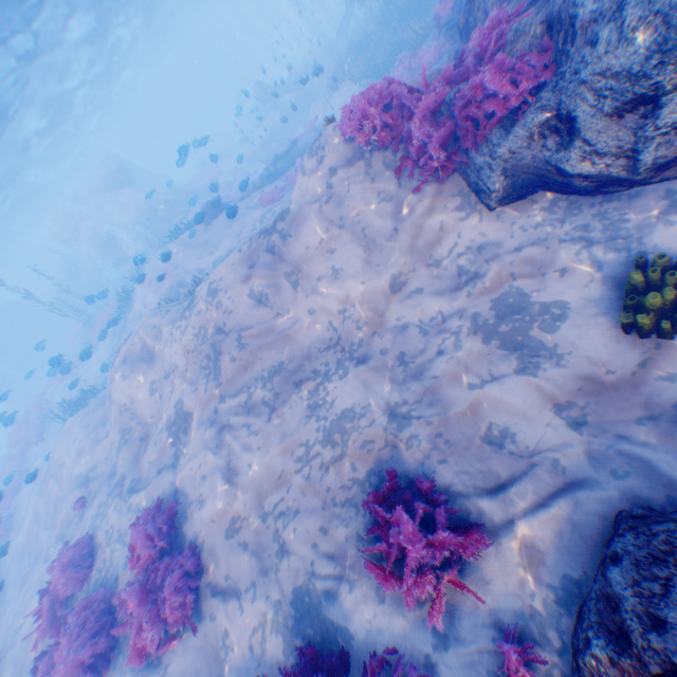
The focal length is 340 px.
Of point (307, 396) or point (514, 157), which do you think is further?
point (307, 396)

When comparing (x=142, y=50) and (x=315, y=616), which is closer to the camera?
(x=315, y=616)

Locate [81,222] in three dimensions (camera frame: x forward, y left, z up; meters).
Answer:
(30.56, 23.16, 10.46)

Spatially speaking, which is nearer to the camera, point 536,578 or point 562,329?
point 536,578

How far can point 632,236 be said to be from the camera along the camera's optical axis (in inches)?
192

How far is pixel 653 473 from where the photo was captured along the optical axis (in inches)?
140

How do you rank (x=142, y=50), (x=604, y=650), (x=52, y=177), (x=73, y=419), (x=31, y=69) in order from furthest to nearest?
(x=52, y=177) > (x=142, y=50) > (x=31, y=69) > (x=73, y=419) > (x=604, y=650)

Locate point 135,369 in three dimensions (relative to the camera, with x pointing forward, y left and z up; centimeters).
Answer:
(1009, 604, -93)

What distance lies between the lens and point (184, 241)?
1838 centimetres

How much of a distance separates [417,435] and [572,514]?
1934mm

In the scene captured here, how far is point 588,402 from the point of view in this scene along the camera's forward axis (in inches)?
165

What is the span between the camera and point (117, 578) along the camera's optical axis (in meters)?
7.30

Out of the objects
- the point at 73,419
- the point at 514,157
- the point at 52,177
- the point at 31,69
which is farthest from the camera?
the point at 52,177

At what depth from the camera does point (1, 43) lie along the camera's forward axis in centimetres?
1544

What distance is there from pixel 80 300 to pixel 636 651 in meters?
43.4

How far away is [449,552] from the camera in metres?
3.80

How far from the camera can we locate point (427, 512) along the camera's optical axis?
4.32 meters

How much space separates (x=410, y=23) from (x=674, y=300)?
1981 cm

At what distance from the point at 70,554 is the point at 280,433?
707 cm

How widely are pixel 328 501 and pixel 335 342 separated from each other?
301 cm

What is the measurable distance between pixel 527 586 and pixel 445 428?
1870 millimetres

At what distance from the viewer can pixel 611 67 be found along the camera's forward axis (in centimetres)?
390

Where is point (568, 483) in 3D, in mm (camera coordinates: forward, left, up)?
(3840, -2610, -1650)
